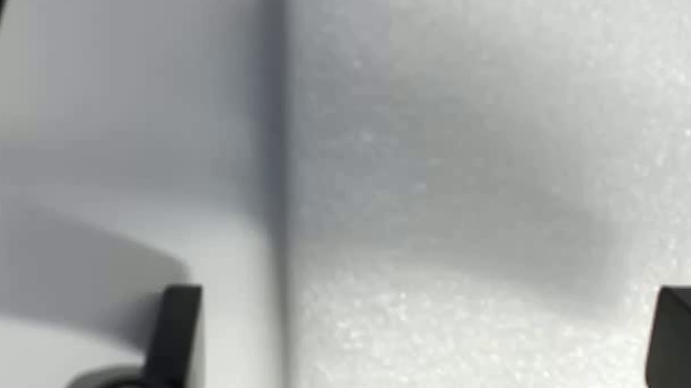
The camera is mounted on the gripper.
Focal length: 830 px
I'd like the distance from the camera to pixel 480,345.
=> About 7.2 inches.
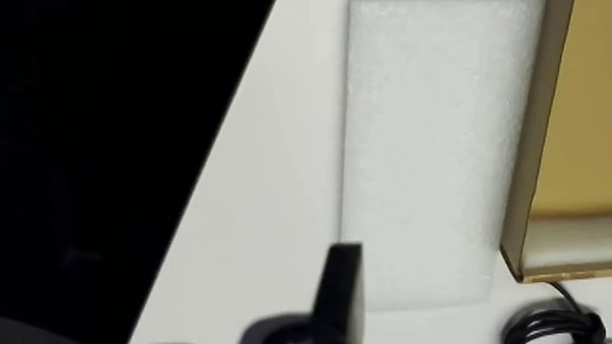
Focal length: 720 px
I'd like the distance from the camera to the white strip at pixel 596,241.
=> About 19.3 inches.
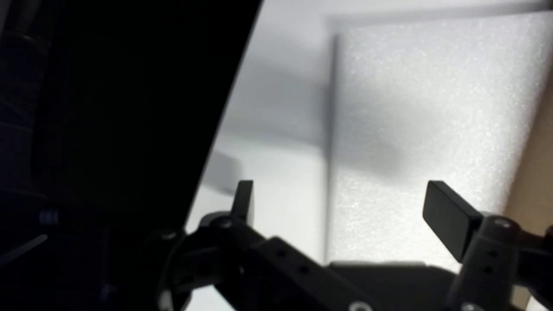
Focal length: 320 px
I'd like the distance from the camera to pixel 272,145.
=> About 6.6 inches.
